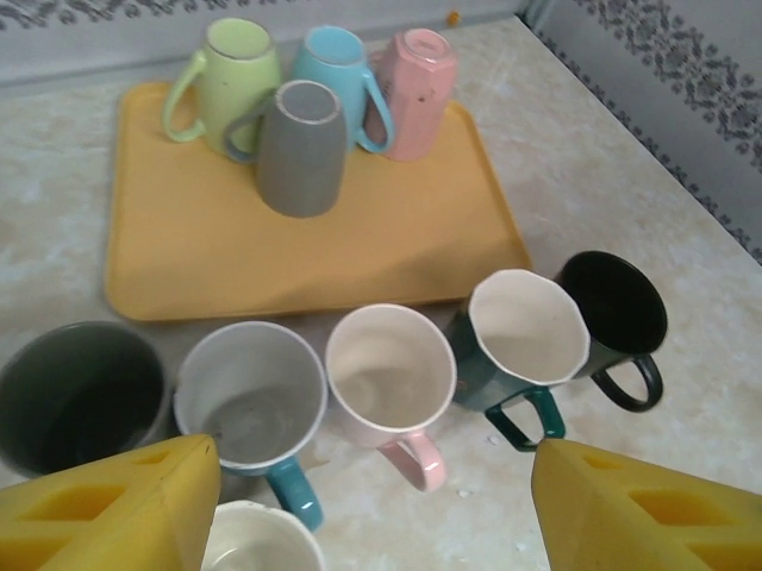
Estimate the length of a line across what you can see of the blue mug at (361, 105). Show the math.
Physical size ≈ 12.5 cm
Edge pixels: (307, 35), (391, 143)
Size in pixels = √((391 − 307)² + (143 − 35)²) = 137 px
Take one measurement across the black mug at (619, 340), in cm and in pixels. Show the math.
Physical size ≈ 12.6 cm
Edge pixels: (601, 252), (634, 411)
Size in pixels = √((634 − 601)² + (411 − 252)²) = 162 px
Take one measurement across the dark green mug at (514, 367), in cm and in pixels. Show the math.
Physical size ≈ 10.2 cm
Edge pixels: (481, 411), (568, 298)
Size in pixels = √((568 − 481)² + (411 − 298)²) = 143 px
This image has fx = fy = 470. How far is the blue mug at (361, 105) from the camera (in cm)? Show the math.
Depth = focal length × physical size / size in pixels = 470 × 12.5 / 137 = 42.9 cm
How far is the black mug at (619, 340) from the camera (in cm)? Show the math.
Depth = focal length × physical size / size in pixels = 470 × 12.6 / 162 = 36.6 cm
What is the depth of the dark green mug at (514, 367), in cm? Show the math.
Depth = focal length × physical size / size in pixels = 470 × 10.2 / 143 = 33.5 cm
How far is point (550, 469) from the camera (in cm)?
8.6
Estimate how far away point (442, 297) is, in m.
0.423
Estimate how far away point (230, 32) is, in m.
0.393
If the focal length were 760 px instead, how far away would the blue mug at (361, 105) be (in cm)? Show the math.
Depth = focal length × physical size / size in pixels = 760 × 12.5 / 137 = 69.3 cm
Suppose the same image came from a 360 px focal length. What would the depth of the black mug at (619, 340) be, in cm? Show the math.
Depth = focal length × physical size / size in pixels = 360 × 12.6 / 162 = 28.0 cm
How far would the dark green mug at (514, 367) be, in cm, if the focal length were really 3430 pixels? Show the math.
Depth = focal length × physical size / size in pixels = 3430 × 10.2 / 143 = 244.7 cm
